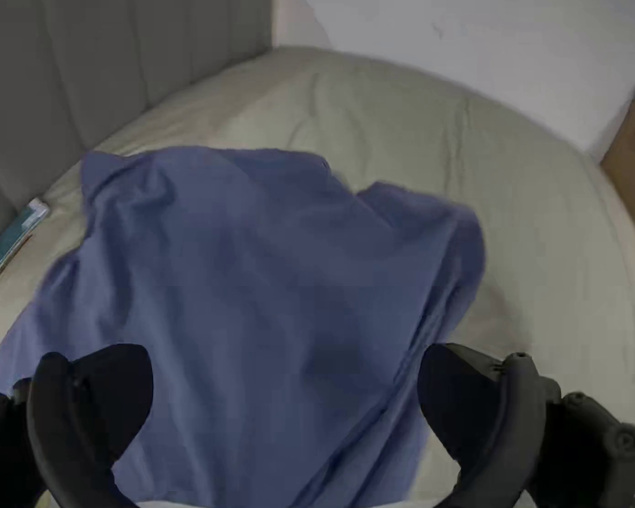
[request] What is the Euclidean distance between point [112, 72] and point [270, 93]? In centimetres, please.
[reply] 30.7 cm
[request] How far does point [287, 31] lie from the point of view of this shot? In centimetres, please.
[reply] 72.7 cm
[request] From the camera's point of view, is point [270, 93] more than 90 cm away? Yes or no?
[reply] no
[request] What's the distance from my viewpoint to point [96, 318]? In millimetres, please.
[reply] 161 mm
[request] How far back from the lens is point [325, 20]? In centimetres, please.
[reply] 67.0 cm
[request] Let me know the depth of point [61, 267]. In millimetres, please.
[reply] 180 mm
